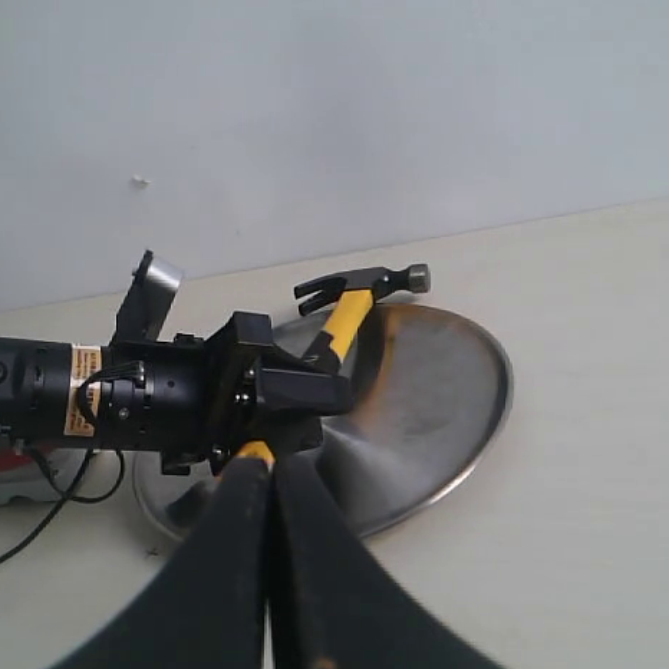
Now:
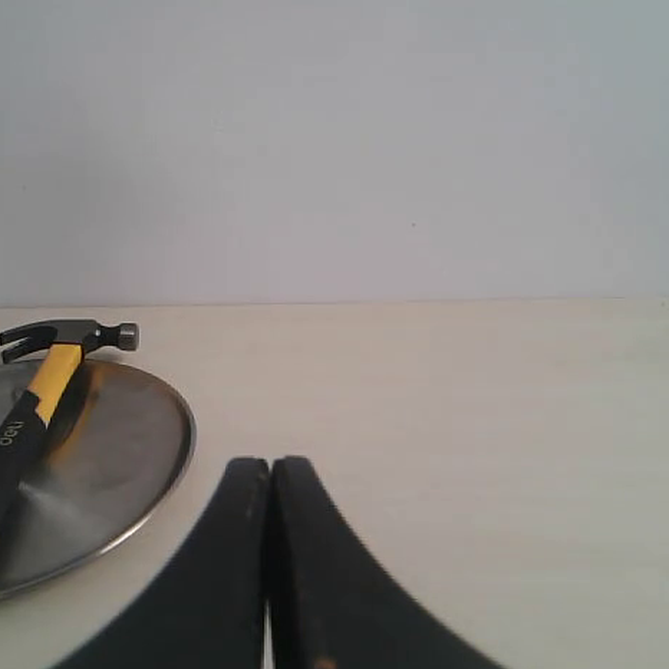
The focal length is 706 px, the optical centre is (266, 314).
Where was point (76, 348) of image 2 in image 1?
[366, 292]
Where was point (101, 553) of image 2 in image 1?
[431, 502]
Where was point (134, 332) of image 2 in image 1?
[424, 272]
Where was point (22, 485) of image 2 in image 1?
[338, 435]
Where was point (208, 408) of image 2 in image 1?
[520, 340]
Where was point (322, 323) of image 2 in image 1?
[645, 227]
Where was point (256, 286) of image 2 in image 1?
[553, 197]
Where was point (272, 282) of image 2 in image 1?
[572, 189]
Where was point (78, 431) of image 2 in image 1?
[383, 376]
